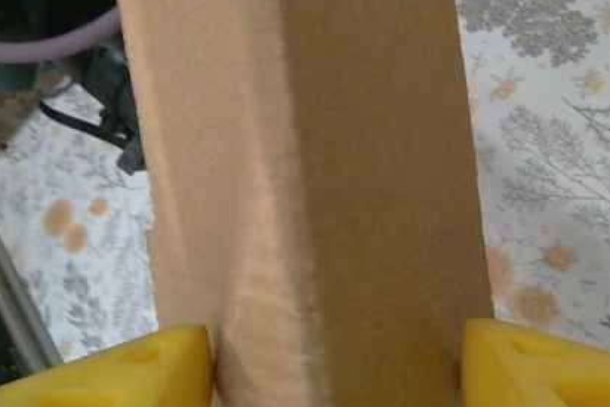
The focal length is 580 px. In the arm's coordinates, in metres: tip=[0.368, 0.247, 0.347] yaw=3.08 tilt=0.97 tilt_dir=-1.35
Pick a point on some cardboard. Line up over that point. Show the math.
Cardboard: at (292, 33)
Spot straight below the gripper: (335, 348)
Offset right in the picture ≈ 0.009 m (measured parallel to the ground, though from here the point appears left of the landing spot)
Offset up in the picture ≈ 0.038 m
Picture right, in the arm's axes = (cos(yaw), sin(yaw)) = (cos(3.08), sin(3.08)) = (-0.998, 0.062)
Picture up, in the arm's axes = (-sin(yaw), cos(yaw)) = (-0.062, -0.998)
Move = offset right × picture right + offset up × picture up = 0.009 × (-0.998, 0.062) + 0.038 × (-0.062, -0.998) = (-0.011, -0.037) m
Target = tip + move = (0.368, 0.247) + (-0.011, -0.037) = (0.357, 0.210) m
Length of the move = √((-0.011)² + (-0.037)²) = 0.039 m
Lined up before moving (within 0.02 m)? 0.039 ≥ 0.02, so no
